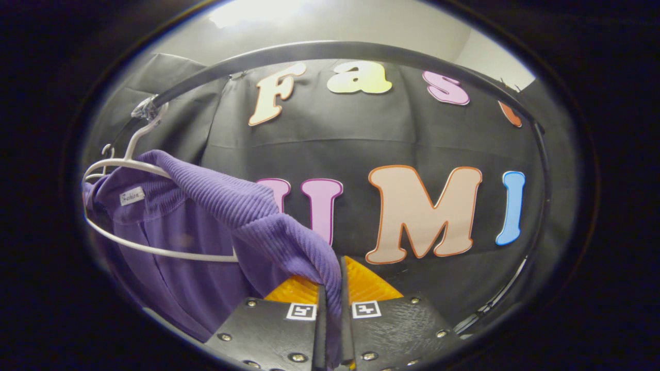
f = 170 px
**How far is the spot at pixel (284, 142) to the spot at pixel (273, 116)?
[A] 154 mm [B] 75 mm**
[A]

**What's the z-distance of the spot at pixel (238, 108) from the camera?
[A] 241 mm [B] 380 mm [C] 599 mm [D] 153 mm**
[C]

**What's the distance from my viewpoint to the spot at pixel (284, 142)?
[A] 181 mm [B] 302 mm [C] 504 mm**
[C]

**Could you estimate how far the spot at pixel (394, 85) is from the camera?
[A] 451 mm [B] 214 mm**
[A]

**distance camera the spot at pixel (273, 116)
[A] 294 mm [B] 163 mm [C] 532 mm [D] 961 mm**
[C]

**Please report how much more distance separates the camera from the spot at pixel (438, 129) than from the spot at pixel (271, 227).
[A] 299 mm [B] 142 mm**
[A]

